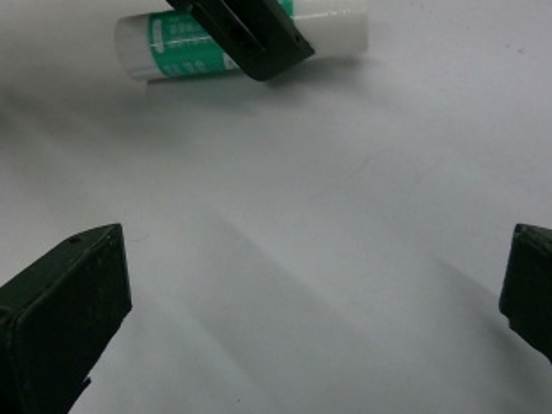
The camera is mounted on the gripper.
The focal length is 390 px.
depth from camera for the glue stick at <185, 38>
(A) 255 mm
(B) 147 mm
B
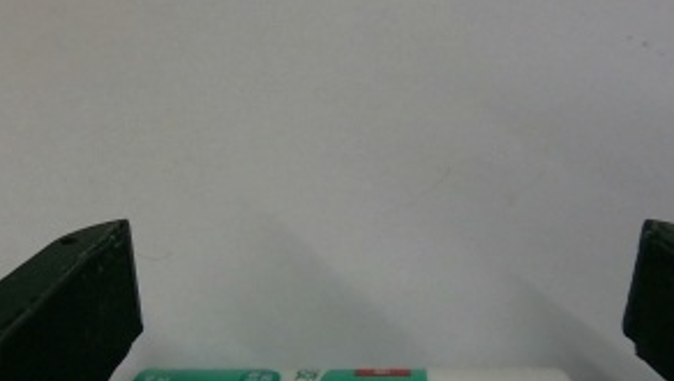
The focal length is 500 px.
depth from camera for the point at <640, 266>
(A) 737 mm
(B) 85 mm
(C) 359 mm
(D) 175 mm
B
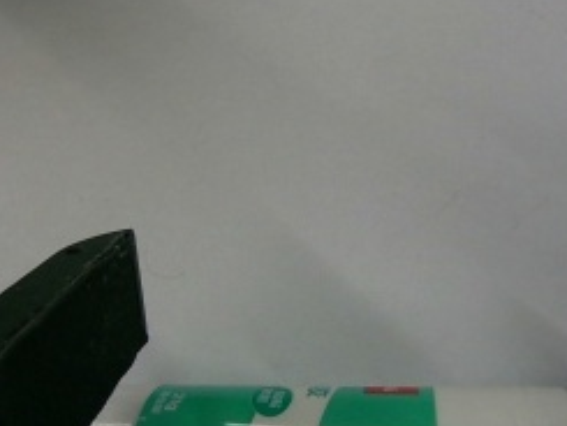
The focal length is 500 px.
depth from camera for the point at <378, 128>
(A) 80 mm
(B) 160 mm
B
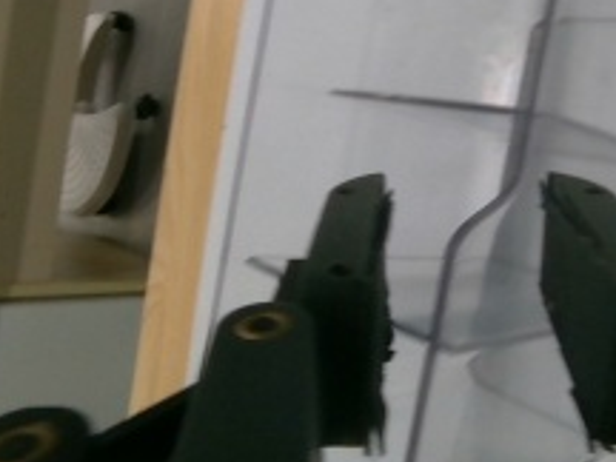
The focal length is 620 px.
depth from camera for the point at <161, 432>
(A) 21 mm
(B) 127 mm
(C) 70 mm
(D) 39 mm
C
